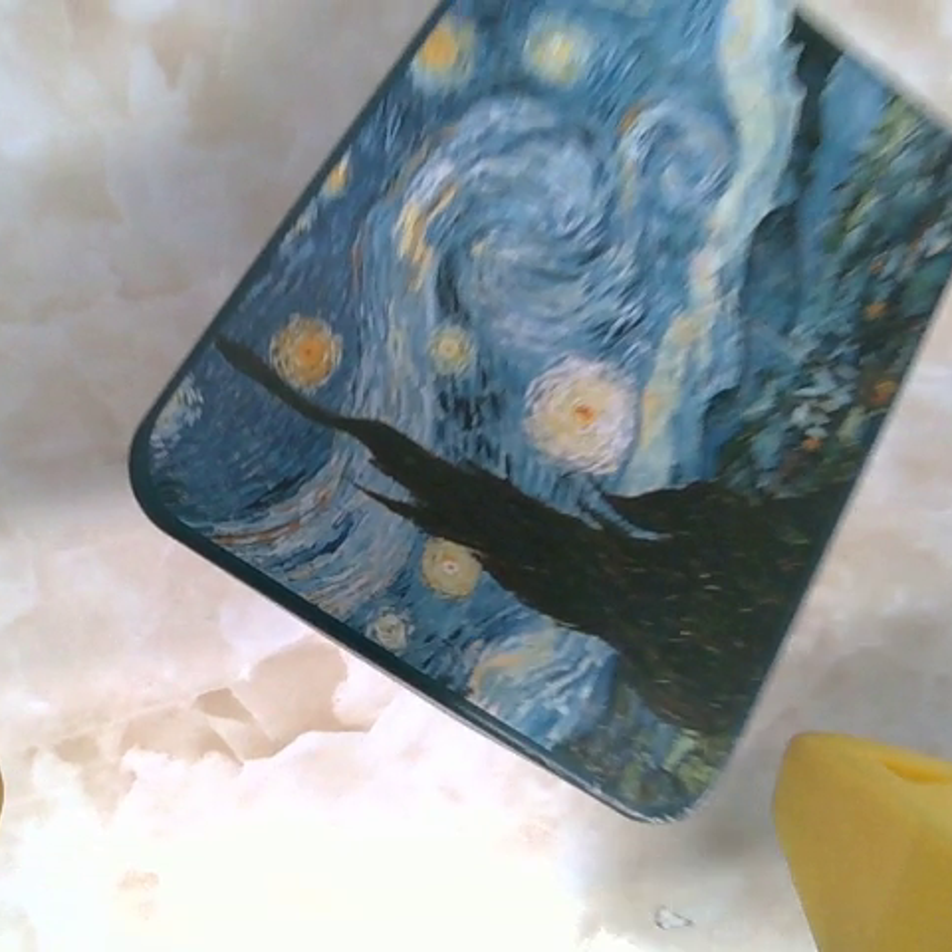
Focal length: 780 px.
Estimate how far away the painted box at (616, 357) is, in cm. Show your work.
Actual size ≈ 12.7 cm
Opposite edges: (321, 172), (845, 501)
Size in the image = √((845 - 321)² + (501 - 172)²) = 619 px
Distance = focal length · actual size / size in the image = 780 · 12.7 / 619 = 16.0 cm
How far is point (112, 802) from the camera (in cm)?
19.7
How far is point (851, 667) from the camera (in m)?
0.245
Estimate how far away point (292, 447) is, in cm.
14.0
